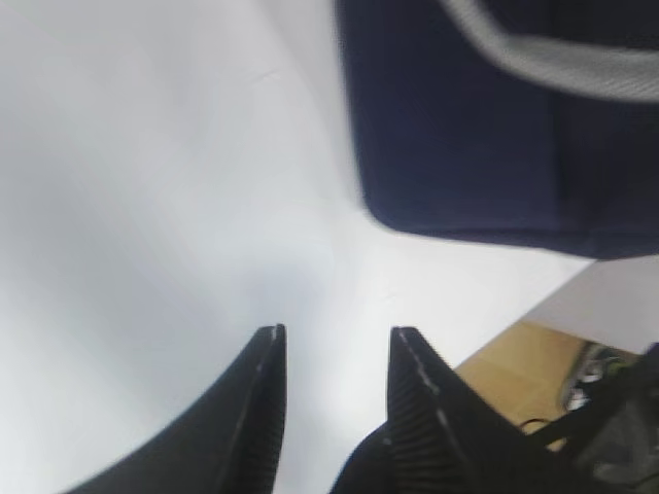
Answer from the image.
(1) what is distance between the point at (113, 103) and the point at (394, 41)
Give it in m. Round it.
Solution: 0.13 metres
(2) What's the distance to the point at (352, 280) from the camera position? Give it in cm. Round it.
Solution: 31 centimetres
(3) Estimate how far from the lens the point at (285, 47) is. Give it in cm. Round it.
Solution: 27 centimetres
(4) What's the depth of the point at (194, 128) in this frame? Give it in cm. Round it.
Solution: 24 centimetres
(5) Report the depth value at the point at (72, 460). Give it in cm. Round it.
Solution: 23 centimetres
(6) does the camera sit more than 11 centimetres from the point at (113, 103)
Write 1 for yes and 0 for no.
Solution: 1
